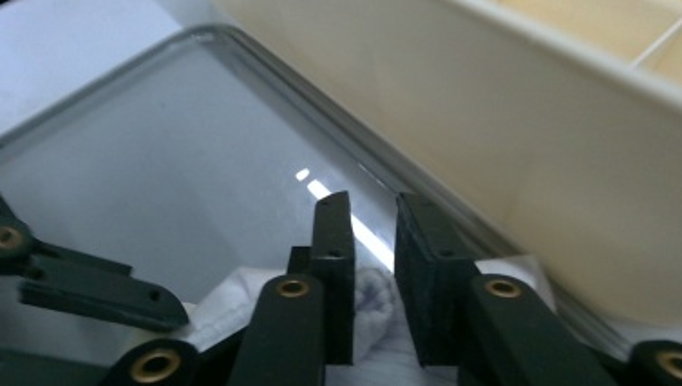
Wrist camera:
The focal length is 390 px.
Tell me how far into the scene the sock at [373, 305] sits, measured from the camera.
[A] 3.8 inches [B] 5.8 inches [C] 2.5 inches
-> A
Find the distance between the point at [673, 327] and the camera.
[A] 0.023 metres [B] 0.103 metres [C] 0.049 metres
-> B
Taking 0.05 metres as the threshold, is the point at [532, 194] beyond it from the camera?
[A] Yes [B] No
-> A
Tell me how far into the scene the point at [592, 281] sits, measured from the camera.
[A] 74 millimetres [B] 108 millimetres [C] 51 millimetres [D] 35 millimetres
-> B
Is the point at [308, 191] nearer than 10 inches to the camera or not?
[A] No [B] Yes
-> B
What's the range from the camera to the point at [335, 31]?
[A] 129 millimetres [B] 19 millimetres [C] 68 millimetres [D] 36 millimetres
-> A
